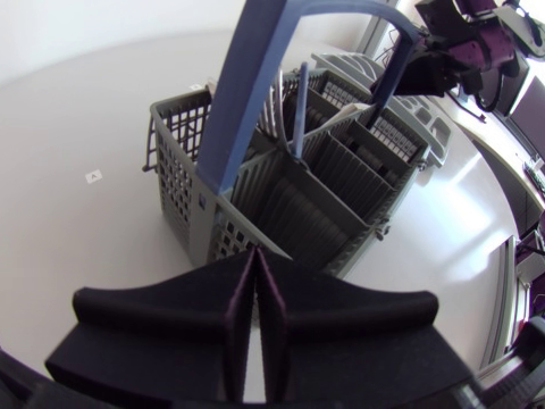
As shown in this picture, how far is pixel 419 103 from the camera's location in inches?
21.93

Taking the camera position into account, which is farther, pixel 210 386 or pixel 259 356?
pixel 259 356

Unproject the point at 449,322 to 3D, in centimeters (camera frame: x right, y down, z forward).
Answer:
(22.6, 15.3, 24.6)

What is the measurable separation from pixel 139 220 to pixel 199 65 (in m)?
0.360

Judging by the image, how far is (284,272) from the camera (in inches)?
2.92

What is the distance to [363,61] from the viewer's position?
0.608m

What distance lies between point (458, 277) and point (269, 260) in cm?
35.7

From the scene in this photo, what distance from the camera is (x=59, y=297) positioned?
0.150 metres

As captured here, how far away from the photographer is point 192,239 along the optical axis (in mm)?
170

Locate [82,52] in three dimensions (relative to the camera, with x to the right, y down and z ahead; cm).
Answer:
(-40.9, -32.3, 37.0)

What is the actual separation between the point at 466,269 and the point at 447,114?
774 millimetres

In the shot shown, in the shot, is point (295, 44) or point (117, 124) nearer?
point (117, 124)

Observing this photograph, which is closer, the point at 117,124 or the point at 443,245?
the point at 117,124

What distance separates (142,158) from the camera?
0.263m

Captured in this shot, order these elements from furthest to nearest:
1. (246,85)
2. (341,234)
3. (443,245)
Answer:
(443,245) → (341,234) → (246,85)

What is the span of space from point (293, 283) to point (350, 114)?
0.186m

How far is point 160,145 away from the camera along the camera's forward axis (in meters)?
0.156

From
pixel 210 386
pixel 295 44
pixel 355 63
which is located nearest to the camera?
pixel 210 386

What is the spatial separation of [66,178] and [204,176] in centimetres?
21.2

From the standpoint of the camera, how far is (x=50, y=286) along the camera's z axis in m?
0.151

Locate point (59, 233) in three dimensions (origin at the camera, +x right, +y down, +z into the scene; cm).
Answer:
(-19.9, 3.2, 18.0)

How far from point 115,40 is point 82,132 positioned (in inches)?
13.18

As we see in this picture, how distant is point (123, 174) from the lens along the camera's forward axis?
24.3 centimetres
